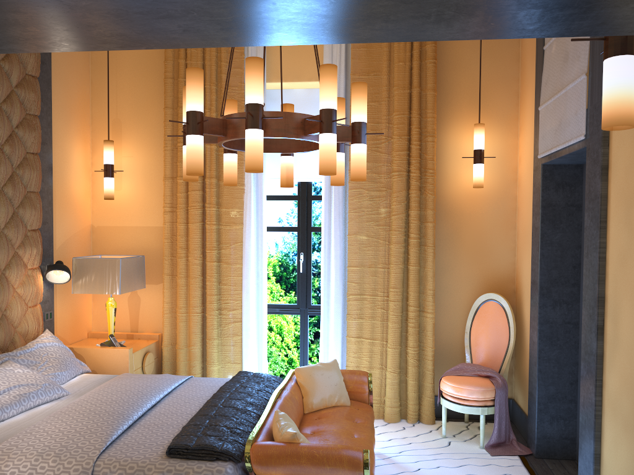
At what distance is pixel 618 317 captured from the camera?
9.06 feet

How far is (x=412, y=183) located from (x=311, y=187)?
103 centimetres

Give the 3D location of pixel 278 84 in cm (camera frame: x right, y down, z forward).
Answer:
(-35, -151, 502)

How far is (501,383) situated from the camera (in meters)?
4.25

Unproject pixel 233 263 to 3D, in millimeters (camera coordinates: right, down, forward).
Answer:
(-751, 132, 4914)

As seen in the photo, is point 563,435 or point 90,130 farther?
point 90,130

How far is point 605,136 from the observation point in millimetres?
2899

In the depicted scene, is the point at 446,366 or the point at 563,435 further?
the point at 446,366

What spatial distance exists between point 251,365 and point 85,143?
8.37ft

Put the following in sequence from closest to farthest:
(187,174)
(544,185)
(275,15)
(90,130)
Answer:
(275,15) < (187,174) < (544,185) < (90,130)

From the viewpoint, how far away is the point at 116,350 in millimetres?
4486

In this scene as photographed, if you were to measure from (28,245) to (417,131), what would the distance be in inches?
126

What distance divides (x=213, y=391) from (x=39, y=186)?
2117 mm

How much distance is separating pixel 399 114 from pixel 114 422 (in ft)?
10.5

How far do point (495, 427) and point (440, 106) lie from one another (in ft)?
8.88

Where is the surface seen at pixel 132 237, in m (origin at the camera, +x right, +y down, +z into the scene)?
(-1.73, -0.11, 5.17)

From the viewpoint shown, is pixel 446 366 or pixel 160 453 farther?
pixel 446 366

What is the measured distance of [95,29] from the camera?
46.6 inches

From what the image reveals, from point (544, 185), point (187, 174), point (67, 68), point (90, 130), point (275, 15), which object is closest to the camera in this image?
point (275, 15)

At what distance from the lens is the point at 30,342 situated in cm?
408

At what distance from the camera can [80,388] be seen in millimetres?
3918

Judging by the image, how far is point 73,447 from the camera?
281 cm

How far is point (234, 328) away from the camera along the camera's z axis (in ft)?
16.2
